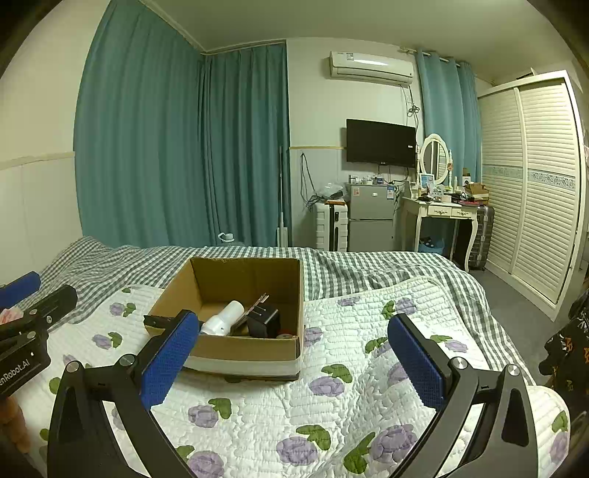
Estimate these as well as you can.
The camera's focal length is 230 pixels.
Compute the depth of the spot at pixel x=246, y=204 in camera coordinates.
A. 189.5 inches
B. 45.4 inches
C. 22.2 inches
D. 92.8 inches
D
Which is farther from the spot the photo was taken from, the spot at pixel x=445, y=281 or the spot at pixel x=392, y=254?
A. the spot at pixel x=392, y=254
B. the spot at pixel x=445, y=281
A
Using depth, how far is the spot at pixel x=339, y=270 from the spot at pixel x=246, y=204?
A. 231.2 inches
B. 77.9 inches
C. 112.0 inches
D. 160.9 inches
B
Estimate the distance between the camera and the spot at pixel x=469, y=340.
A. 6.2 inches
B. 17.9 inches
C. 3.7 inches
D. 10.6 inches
D
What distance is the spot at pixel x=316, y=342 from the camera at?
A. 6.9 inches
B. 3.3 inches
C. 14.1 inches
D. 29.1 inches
C
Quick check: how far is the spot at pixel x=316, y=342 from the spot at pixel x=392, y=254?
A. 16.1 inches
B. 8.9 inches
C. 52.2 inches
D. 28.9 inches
A
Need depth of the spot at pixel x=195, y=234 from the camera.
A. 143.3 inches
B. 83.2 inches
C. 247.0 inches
B
